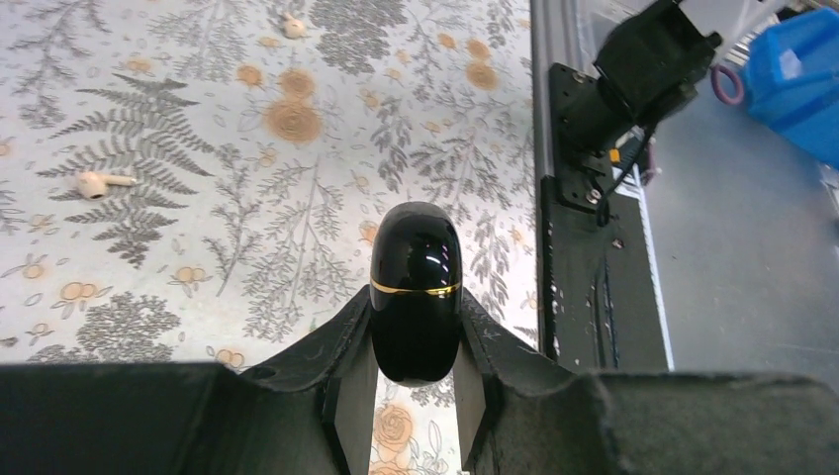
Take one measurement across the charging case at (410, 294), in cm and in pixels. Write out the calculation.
True span ≈ 2.1 cm
Edges: (370, 295), (461, 293)
Span in pixels = √((461 − 370)² + (295 − 293)²) = 91 px
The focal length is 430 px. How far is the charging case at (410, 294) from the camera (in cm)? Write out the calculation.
Depth = focal length × true span ÷ span in pixels = 430 × 2.1 ÷ 91 = 9.9 cm
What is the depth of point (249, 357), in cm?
27.1
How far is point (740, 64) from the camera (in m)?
0.697
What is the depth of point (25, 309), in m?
0.241
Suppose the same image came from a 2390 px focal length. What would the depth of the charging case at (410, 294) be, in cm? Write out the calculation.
Depth = focal length × true span ÷ span in pixels = 2390 × 2.1 ÷ 91 = 55.2 cm
